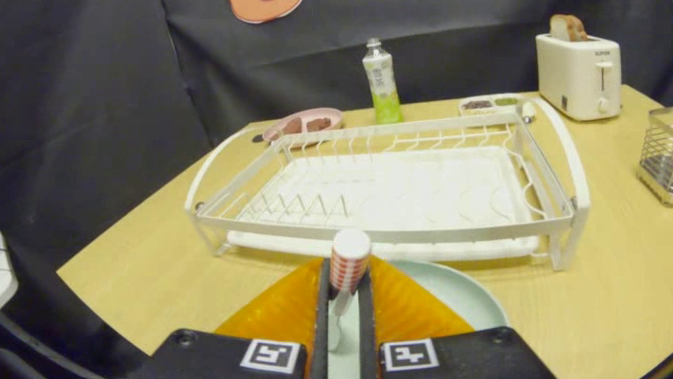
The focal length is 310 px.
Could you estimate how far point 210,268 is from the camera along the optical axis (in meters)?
0.334

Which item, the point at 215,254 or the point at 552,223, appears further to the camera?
the point at 215,254

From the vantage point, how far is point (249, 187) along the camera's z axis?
20.17 inches

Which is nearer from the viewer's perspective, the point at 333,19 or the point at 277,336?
the point at 277,336

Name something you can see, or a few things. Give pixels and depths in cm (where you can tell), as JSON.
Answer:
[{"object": "wire basket", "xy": [672, 154]}, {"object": "dish rack", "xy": [395, 189], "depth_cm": 41.2}, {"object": "pale plate", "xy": [461, 293], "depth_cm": 21.3}, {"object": "spoon", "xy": [348, 265]}, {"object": "table", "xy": [631, 283]}]

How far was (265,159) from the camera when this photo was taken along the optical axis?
458mm

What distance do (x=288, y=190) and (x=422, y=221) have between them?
0.727 ft

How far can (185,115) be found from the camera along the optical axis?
92.2 centimetres

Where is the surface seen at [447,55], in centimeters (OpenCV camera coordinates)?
(30.4, -40.8, 71.1)

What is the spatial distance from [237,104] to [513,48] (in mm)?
907

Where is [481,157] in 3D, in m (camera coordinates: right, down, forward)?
(0.221, -0.049, 0.426)

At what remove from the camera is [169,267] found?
0.344 meters

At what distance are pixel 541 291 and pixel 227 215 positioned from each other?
0.415m

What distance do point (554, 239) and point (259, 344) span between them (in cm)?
25.9

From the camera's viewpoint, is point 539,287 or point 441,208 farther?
point 441,208

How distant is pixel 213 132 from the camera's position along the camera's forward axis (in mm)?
1027

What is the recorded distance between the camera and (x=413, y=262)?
0.791ft

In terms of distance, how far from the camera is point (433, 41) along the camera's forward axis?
0.699m
